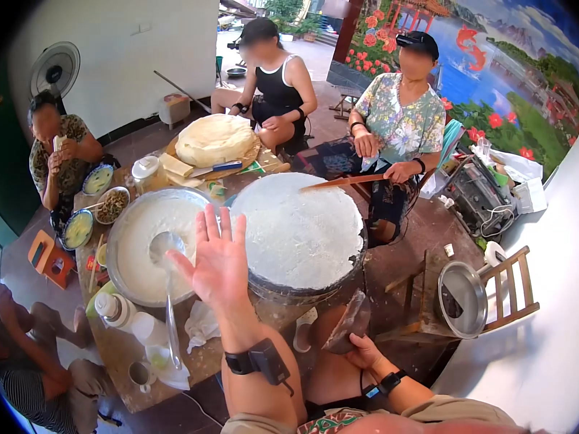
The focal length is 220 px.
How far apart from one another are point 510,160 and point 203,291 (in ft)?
7.42

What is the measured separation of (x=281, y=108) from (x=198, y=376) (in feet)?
4.39

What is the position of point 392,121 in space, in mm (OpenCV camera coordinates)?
(424, -406, 796)

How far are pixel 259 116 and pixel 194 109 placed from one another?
1.04 meters

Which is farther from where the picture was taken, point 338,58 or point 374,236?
point 338,58

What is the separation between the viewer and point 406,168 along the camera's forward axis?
739 mm

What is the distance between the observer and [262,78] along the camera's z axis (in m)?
1.10

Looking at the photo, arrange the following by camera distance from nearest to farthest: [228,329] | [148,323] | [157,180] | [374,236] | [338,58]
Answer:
[228,329] → [148,323] → [157,180] → [374,236] → [338,58]

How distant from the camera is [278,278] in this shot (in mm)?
480

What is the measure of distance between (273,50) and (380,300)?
4.674 ft

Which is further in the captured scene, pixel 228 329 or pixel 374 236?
pixel 374 236

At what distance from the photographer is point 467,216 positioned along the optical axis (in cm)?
141.9

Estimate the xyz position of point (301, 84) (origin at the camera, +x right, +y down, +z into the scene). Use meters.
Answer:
(0.056, -0.698, 1.020)

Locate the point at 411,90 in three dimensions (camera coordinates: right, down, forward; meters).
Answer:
(0.488, -0.526, 0.704)

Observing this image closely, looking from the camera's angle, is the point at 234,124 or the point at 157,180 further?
the point at 234,124

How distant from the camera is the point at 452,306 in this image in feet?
1.98

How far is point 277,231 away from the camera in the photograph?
1.785ft

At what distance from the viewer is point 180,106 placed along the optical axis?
164.6 cm

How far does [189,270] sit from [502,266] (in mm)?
1061

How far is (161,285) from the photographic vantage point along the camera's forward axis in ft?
1.58

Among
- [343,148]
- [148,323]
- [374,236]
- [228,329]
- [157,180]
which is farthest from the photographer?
[343,148]

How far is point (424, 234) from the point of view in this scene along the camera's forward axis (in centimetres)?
139.1

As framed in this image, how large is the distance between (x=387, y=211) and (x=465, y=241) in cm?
116.4
